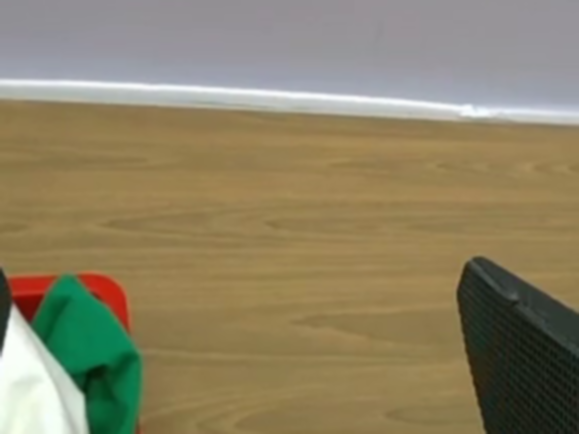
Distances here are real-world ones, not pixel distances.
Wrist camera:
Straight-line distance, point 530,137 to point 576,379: 681 millimetres.
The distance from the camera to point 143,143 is 646 millimetres.
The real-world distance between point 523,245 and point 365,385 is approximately 200 millimetres.
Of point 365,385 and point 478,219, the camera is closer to point 365,385.
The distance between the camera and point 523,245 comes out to 637 millimetres.
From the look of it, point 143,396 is 482 millimetres from the camera.
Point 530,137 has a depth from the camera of 746 millimetres.
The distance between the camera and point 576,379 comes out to 98 millimetres.
